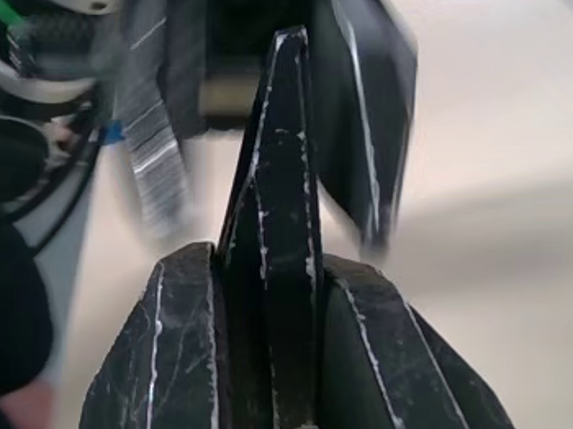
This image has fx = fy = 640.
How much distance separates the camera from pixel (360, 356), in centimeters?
6.9

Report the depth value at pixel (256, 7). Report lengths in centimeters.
13.5

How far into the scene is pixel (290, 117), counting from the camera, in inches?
3.4

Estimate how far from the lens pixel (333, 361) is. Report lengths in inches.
3.1

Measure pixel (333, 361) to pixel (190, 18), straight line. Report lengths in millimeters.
82

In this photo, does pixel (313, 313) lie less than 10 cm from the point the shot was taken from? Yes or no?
Yes.

